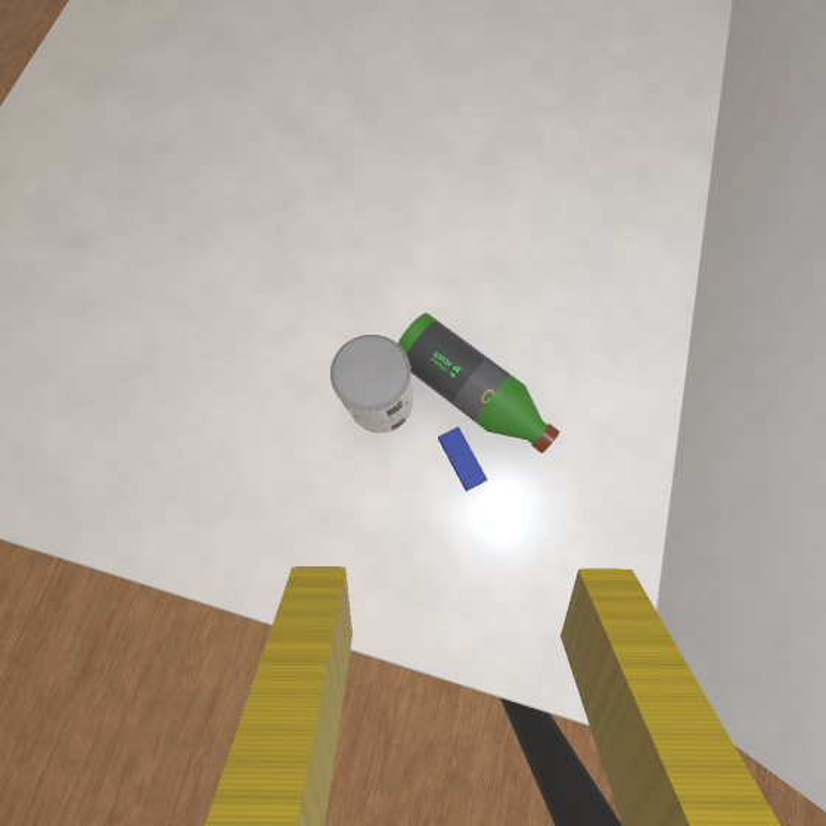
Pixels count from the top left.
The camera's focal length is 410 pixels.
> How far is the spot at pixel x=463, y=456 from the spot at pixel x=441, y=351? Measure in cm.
around 12 centimeters
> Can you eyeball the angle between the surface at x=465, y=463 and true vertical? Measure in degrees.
around 89°
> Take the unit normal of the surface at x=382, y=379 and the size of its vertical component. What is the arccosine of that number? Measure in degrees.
around 0°
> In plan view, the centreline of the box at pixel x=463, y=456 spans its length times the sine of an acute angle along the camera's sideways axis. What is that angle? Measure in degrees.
around 23°
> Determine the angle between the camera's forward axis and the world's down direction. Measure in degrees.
around 14°
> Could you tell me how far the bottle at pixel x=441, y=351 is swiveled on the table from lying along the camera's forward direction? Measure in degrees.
around 46°
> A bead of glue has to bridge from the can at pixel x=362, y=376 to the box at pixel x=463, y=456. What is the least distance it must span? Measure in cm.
around 4 centimeters
